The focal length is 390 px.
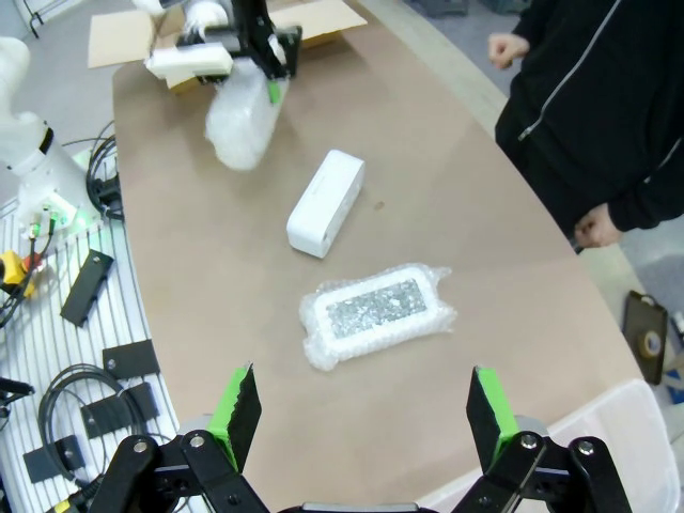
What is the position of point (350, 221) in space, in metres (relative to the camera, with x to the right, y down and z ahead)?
(0.011, -0.059, 0.531)

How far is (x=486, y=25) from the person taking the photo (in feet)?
7.051

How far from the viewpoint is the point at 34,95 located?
6.363ft

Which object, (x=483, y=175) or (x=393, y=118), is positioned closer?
(x=483, y=175)

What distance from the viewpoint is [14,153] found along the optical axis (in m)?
0.491

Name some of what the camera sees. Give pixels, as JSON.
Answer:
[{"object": "clear tub", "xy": [616, 434]}]

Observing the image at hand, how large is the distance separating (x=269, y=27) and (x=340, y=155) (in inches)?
7.59

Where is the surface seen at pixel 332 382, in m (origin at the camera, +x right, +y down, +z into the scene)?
(-0.011, 0.138, 0.445)

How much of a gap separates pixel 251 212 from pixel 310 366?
23.1 cm

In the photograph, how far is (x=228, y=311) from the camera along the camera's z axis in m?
0.479

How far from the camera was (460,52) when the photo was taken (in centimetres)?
198.9

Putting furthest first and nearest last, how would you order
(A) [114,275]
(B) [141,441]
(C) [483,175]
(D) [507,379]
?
1. (A) [114,275]
2. (C) [483,175]
3. (D) [507,379]
4. (B) [141,441]

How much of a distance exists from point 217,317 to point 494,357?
35.4 cm

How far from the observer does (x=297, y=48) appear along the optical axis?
37.3 centimetres

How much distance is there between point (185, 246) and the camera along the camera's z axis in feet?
1.692

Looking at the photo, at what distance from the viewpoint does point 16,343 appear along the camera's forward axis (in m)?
0.588

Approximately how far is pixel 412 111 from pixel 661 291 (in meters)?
1.703

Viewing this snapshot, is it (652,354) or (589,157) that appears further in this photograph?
(652,354)
